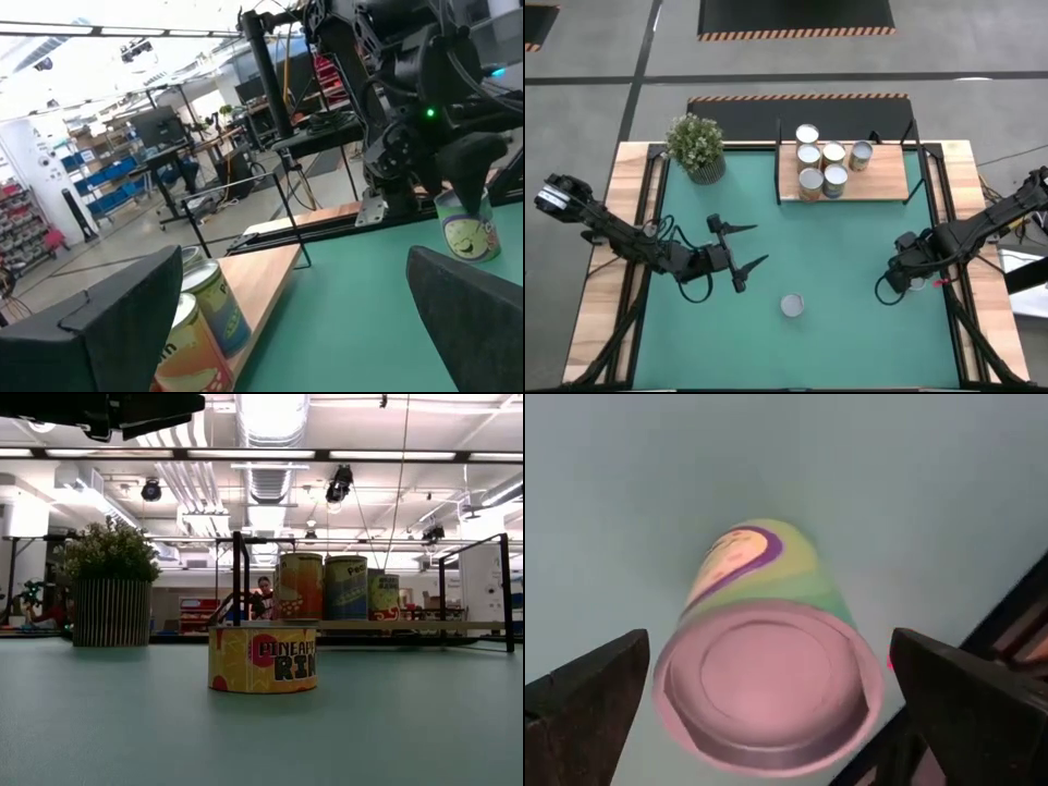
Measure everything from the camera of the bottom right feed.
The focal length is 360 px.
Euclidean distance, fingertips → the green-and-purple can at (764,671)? 0.9 cm.
